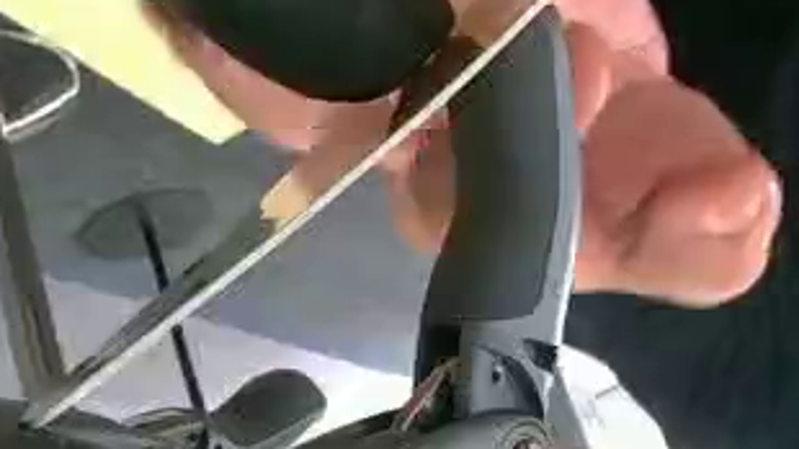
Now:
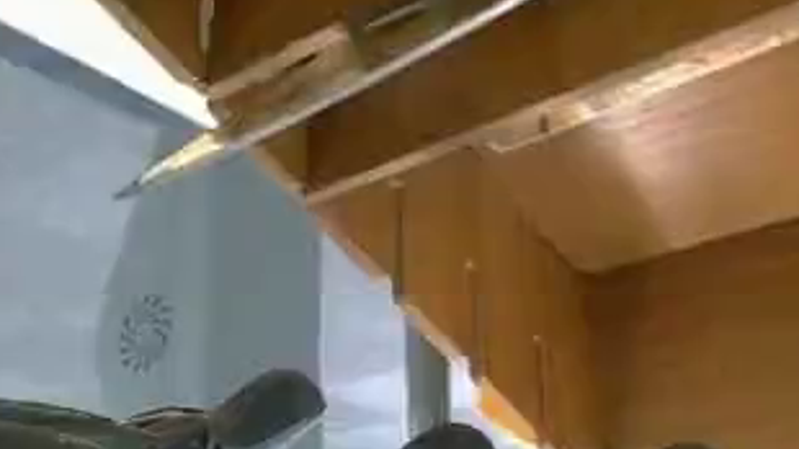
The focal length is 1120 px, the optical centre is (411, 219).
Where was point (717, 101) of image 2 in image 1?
out of view
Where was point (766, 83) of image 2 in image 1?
out of view
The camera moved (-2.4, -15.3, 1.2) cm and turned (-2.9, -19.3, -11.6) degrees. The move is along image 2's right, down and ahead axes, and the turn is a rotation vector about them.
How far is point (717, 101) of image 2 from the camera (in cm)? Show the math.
Same point in image 1: out of view, so can't triangulate
Depth ~ 22.0 cm
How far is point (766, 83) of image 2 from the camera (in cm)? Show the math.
Same point in image 1: out of view, so can't triangulate
Depth ~ 21.5 cm
